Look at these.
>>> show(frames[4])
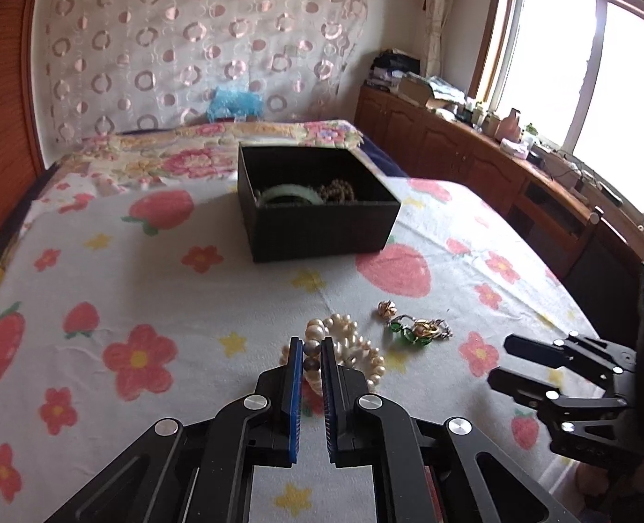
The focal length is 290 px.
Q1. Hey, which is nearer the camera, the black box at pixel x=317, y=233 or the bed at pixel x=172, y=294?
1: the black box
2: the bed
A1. 2: the bed

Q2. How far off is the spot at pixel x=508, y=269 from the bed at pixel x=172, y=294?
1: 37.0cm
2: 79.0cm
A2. 1: 37.0cm

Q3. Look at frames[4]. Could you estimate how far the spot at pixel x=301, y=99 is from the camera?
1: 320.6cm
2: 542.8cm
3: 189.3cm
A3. 3: 189.3cm

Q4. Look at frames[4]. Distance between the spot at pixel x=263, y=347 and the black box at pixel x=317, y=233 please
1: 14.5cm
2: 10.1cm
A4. 2: 10.1cm

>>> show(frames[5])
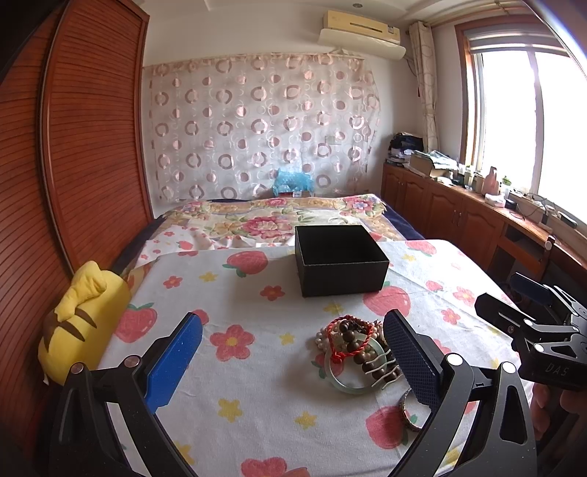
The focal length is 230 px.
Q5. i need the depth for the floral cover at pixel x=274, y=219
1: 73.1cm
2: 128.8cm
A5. 2: 128.8cm

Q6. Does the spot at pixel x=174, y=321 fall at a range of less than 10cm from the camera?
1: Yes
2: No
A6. 2: No

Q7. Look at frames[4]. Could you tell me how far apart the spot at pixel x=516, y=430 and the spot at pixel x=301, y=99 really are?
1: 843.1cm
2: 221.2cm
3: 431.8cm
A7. 2: 221.2cm

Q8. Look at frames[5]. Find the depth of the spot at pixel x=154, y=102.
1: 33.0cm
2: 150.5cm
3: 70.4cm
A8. 2: 150.5cm

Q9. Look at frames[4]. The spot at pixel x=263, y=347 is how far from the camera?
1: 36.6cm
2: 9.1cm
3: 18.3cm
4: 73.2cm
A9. 3: 18.3cm

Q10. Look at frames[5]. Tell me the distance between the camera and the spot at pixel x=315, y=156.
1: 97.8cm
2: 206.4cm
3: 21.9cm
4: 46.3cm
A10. 2: 206.4cm

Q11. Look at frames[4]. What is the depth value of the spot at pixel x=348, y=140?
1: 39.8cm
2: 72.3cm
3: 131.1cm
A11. 3: 131.1cm

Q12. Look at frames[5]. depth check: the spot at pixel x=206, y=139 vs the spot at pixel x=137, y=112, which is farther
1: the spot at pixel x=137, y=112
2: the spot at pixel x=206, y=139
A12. 2: the spot at pixel x=206, y=139

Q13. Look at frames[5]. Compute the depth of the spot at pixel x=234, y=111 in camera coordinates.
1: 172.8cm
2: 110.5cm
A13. 1: 172.8cm

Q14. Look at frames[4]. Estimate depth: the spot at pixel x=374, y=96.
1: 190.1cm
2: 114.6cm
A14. 1: 190.1cm

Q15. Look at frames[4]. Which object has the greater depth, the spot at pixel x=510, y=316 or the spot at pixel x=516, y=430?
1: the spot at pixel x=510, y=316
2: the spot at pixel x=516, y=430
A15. 1: the spot at pixel x=510, y=316

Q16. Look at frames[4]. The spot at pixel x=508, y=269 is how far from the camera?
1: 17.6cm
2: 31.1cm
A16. 2: 31.1cm

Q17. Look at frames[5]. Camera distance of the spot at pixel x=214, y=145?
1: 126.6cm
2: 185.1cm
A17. 2: 185.1cm

